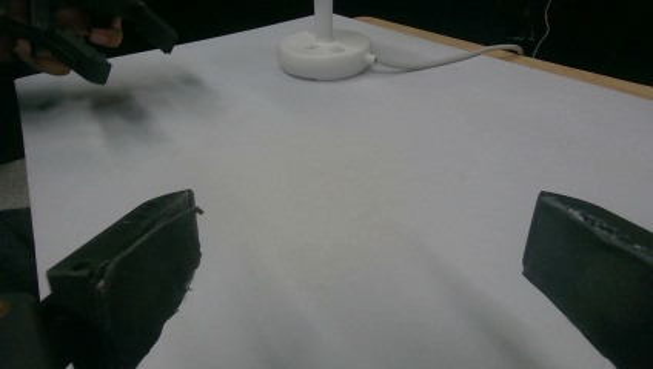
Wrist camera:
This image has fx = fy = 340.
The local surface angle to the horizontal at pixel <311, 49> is 5 degrees.
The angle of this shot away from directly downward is 50 degrees.
